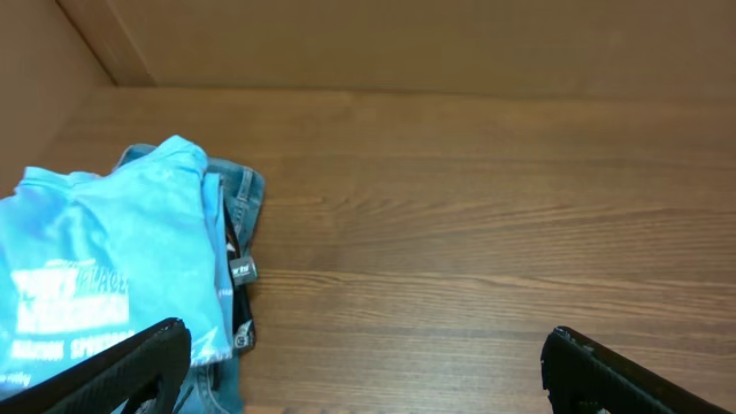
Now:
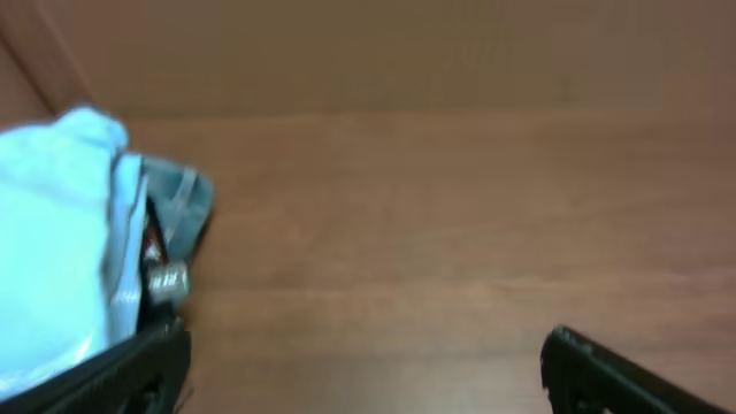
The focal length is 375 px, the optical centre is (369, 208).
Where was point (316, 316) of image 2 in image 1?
[347, 295]
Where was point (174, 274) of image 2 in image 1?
[246, 265]
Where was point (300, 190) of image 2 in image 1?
[333, 178]
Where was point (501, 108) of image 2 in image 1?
[518, 98]
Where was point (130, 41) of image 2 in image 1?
[180, 23]
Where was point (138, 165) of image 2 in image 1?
[217, 180]
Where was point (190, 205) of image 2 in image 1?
[249, 199]
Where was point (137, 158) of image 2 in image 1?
[216, 175]
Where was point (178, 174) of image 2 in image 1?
[239, 172]
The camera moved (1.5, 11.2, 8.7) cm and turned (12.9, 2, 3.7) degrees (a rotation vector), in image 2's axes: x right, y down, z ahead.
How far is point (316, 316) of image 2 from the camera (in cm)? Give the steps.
Same point in image 1: (347, 295)
Lens distortion: small
With the camera's turn undone = (347, 295) rotated by (-12.9, -2, -3.7) degrees = (340, 393)
Shift in y = 393 - 316 = 77 px
Pixels from centre = 393 - 208 = 185 px
Depth = (focal length * move down - pixels from centre * move ahead) / shift = (375 * 11.2 - 185 * 8.7) / 77 = (4200 - 1609.5) / 77 = 2590.5 / 77 = 33.6 cm
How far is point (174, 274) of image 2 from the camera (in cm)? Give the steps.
Same point in image 1: (246, 265)
Lens distortion: small
With the camera's turn undone = (246, 265) rotated by (-12.9, -2, -3.7) degrees = (230, 367)
Shift in y = 367 - 274 = 93 px
Pixels from centre = 367 - 208 = 159 px
Depth = (focal length * move down - pixels from centre * move ahead) / shift = (375 * 11.2 - 159 * 8.7) / 93 = (4200 - 1383.3) / 93 = 2816.7 / 93 = 30.3 cm
